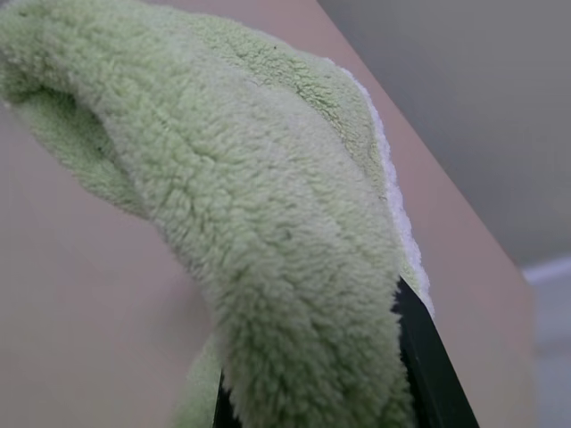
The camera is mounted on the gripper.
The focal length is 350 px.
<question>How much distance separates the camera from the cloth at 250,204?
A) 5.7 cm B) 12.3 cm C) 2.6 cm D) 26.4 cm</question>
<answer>A)</answer>
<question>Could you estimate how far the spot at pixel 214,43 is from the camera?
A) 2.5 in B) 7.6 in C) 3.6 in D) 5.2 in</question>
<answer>C)</answer>
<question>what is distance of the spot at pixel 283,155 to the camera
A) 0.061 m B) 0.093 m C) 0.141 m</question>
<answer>A)</answer>
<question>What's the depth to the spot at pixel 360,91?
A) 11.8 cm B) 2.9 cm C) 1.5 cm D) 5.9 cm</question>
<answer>A)</answer>
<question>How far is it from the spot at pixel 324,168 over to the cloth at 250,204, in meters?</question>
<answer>0.016 m</answer>
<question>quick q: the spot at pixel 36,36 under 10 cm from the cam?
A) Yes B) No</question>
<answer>A)</answer>
